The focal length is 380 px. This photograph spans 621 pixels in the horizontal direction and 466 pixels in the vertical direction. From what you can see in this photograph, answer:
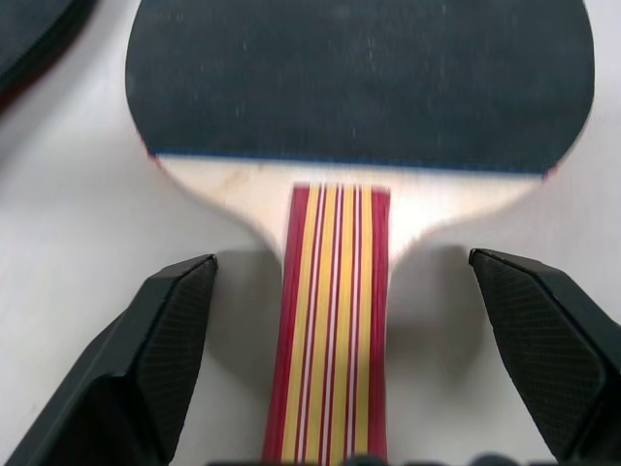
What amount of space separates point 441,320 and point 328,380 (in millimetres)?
42

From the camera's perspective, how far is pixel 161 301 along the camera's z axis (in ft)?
0.23

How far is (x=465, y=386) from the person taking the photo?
0.320 ft

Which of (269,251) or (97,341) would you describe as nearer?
(97,341)

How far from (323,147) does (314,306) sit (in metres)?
0.05

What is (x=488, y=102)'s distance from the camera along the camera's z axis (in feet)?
0.36

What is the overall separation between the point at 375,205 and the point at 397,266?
17mm

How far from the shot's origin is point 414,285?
0.11 m

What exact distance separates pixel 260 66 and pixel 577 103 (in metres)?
0.09

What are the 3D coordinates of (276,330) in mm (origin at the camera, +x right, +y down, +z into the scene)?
(-8, 26, 104)

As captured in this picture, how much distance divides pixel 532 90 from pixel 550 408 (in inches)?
3.41

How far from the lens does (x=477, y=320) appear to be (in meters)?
0.11

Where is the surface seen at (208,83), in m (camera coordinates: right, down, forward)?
(-0.028, -0.043, 0.110)

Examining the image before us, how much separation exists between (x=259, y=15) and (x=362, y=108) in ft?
0.14

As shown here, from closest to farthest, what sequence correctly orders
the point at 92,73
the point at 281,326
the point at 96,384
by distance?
the point at 96,384 → the point at 281,326 → the point at 92,73

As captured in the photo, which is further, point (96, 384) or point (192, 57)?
point (192, 57)

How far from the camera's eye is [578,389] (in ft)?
0.21

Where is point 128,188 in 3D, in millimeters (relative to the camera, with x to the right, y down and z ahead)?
(-54, -13, 116)

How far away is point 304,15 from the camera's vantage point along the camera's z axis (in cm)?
11.4

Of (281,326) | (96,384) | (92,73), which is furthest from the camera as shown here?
(92,73)

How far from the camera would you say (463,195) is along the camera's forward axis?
0.345ft

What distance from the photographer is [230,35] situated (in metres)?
0.11
